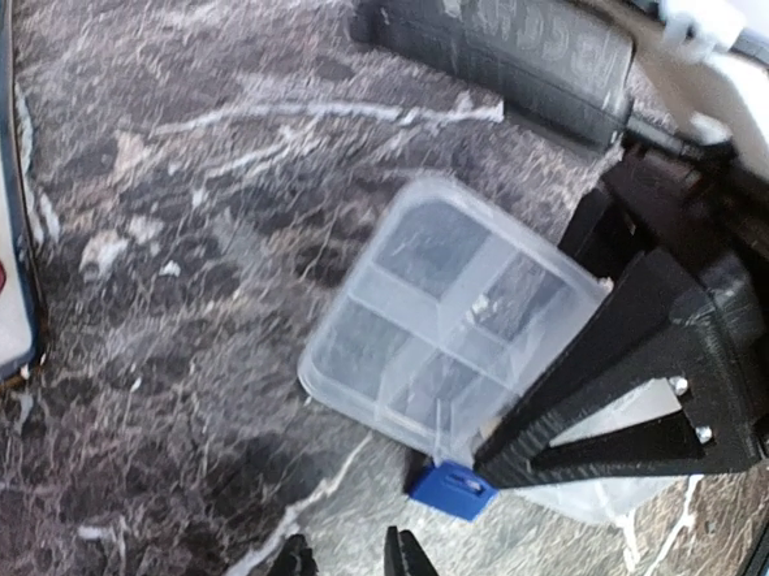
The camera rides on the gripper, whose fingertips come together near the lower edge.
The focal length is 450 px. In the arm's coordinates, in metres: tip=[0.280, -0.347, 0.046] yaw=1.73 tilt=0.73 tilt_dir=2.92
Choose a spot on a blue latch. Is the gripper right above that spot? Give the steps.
Blue latch: at (446, 486)
Going straight down, the gripper lands at: (316, 522)
Error right in the picture ≈ 0.040 m
Error up in the picture ≈ 0.009 m
Picture right, in the arm's axes = (cos(yaw), sin(yaw)) = (cos(1.73), sin(1.73)) = (-0.159, 0.987)
Picture up, in the arm's axes = (-sin(yaw), cos(yaw)) = (-0.987, -0.159)
Move = error right · picture right + error up · picture up = 0.040 · (-0.159, 0.987) + 0.009 · (-0.987, -0.159) = (-0.015, 0.038) m
Target = tip + move = (0.280, -0.347) + (-0.015, 0.038) = (0.265, -0.309) m
Length of the move = √((-0.015)² + 0.038²) = 0.041 m
Lined up (within 0.02 m)? 0.041 ≥ 0.02, so no
